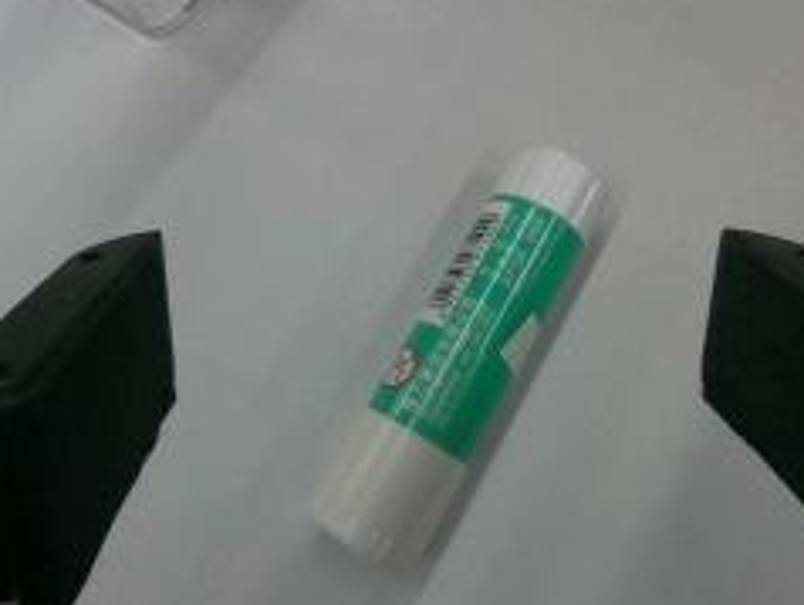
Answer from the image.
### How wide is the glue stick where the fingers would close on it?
Approximately 2.4 centimetres.

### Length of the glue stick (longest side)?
Approximately 9.5 centimetres.

